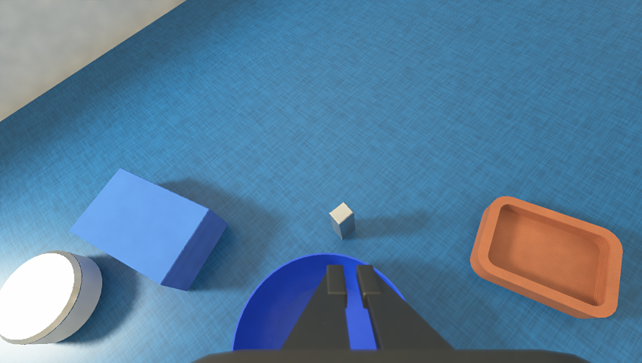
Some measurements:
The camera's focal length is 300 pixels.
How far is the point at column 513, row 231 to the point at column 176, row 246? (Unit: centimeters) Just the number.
31
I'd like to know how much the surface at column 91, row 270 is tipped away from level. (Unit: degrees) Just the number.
90
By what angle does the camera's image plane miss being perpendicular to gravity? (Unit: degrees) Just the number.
27
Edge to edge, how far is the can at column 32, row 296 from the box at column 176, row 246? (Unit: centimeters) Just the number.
2
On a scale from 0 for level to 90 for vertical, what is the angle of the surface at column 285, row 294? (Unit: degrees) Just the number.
50
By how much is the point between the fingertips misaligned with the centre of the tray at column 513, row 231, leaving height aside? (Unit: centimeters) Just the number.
17
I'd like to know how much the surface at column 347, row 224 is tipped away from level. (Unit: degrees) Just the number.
90
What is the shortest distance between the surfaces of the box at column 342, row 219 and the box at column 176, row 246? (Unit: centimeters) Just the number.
12
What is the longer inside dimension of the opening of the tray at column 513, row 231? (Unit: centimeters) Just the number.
9
